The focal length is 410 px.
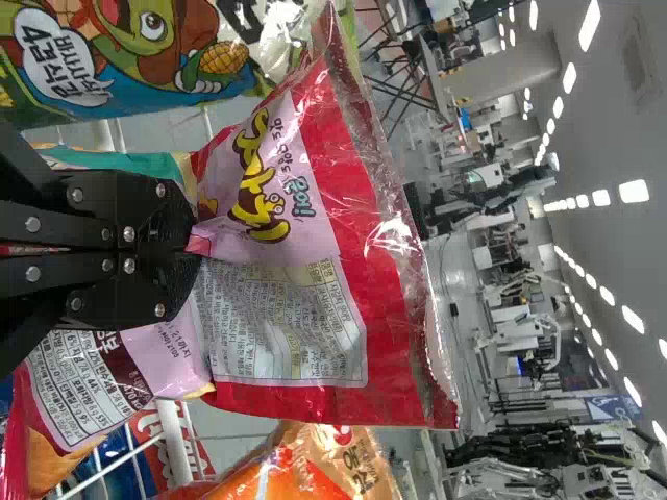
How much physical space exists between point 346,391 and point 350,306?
36mm

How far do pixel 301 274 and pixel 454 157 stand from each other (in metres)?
5.929

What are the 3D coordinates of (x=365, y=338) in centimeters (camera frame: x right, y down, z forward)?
(1.0, 3.5, 15.8)

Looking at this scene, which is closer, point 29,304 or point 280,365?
point 29,304

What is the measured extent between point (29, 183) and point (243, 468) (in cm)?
17.2

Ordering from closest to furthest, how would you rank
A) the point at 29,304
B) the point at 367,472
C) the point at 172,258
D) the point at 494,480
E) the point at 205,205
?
the point at 29,304
the point at 172,258
the point at 205,205
the point at 367,472
the point at 494,480

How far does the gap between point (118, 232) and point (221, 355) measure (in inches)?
2.97

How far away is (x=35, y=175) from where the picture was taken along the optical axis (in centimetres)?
10.0

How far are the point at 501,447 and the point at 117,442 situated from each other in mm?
3808

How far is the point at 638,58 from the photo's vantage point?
147.63 inches

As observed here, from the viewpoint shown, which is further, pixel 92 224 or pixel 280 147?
pixel 280 147

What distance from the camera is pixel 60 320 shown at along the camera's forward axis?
0.113 meters

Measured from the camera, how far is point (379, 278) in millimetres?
153

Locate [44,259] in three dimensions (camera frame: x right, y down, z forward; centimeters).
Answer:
(-7.1, 0.3, 9.9)

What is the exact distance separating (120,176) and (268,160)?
0.053 meters

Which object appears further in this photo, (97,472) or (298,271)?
(97,472)

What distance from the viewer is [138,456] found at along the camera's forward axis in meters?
0.279

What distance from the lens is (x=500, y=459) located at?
3.265 metres

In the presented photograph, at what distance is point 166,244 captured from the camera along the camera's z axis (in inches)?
5.80

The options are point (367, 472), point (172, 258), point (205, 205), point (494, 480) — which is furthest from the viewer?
point (494, 480)

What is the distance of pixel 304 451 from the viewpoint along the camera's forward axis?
0.220 metres

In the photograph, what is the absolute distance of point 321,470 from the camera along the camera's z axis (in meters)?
0.222

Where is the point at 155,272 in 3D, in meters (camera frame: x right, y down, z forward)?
(-0.063, 0.009, 0.141)
